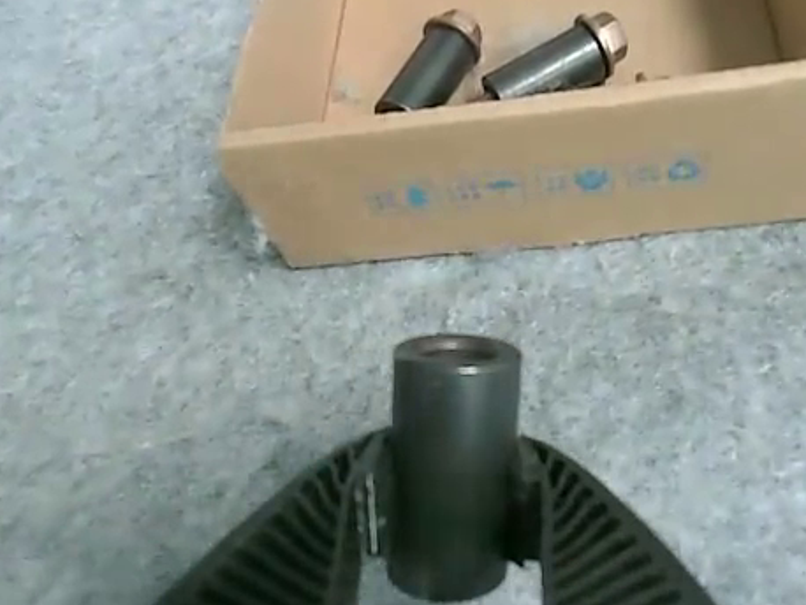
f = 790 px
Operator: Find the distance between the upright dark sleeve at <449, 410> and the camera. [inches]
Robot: 4.2 inches
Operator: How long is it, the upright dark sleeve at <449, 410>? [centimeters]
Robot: 3.7 centimeters
